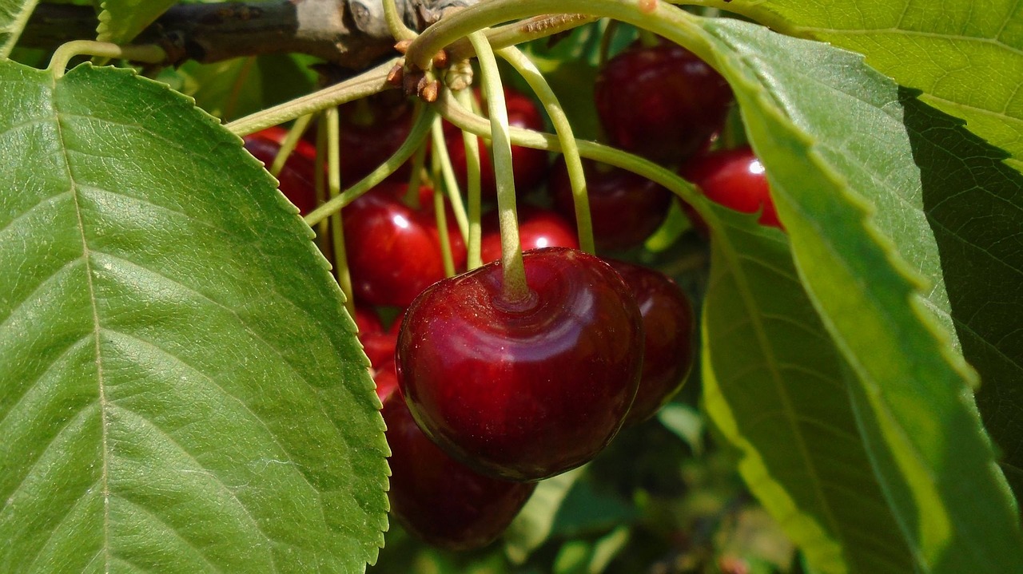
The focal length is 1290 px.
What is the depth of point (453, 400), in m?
0.122
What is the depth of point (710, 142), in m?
0.172
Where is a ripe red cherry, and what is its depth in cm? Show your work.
Position in the image: (523, 364)
Edges: (406, 401), (642, 325)
Size in pixels = sqrt((642 - 406)^2 + (401 - 325)^2) = 248 px
Real size ≈ 2.3 cm
Distance = focal length * real size / size in pixels = 1290 * 2.3 / 248 = 12.0 cm
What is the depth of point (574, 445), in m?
0.123
